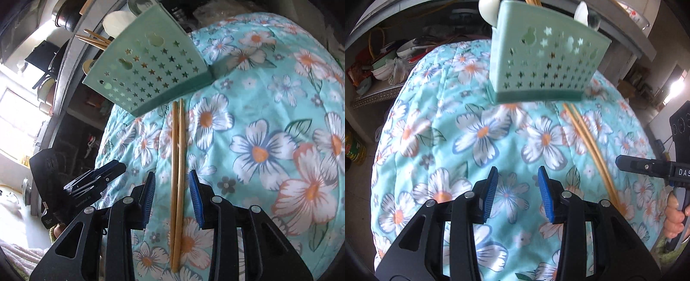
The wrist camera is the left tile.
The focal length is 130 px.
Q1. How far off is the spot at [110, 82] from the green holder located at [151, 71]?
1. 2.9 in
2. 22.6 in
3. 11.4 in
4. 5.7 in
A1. 1.

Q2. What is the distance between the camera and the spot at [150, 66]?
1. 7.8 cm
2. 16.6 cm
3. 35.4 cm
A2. 2.

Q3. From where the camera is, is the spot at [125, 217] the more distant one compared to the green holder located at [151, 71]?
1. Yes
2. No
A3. 2.

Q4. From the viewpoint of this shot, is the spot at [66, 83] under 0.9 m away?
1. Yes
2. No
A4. 1.

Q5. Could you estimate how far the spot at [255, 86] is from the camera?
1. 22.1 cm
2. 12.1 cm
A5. 2.

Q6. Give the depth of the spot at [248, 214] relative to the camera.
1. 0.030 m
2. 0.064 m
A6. 2.

